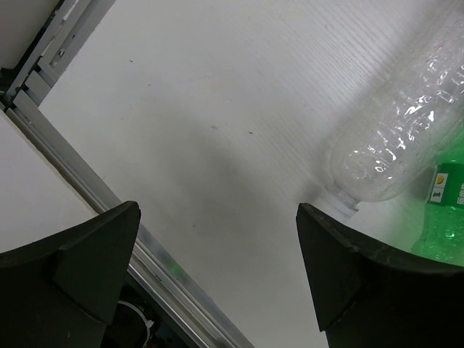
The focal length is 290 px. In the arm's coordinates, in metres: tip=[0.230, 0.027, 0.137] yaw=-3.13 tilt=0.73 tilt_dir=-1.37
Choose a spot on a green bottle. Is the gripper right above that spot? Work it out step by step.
Green bottle: at (440, 243)
Going straight down, the gripper lands at: (244, 171)
Gap right in the picture: about 0.152 m
Gap up in the picture: about -0.043 m
Picture right, in the arm's axes = (cos(yaw), sin(yaw)) = (cos(-3.13), sin(-3.13)) = (-1.000, -0.012)
Picture up, in the arm's axes = (-sin(yaw), cos(yaw)) = (0.012, -1.000)
Move = gap right * picture right + gap up * picture up = 0.152 * (-1.000, -0.012) + (-0.043) * (0.012, -1.000) = (-0.153, 0.041) m
Goal = tip + move = (0.230, 0.027) + (-0.153, 0.041) = (0.077, 0.068) m
Length of the move = sqrt((-0.153)^2 + 0.041^2) = 0.158 m
Lined up (within 0.02 m)? 0.158 >= 0.02, so no
